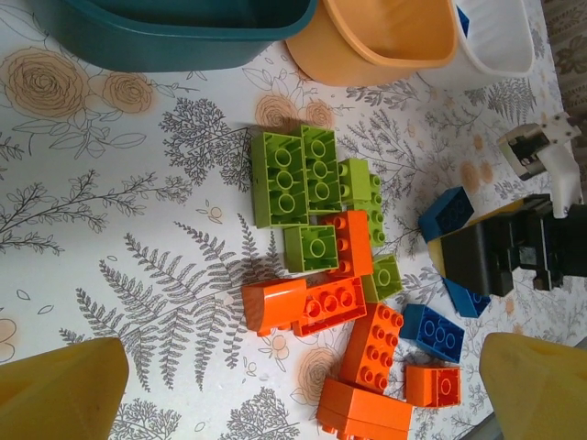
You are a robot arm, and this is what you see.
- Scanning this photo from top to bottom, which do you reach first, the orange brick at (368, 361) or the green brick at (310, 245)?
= the green brick
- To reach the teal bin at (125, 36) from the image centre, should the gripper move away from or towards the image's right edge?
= away from
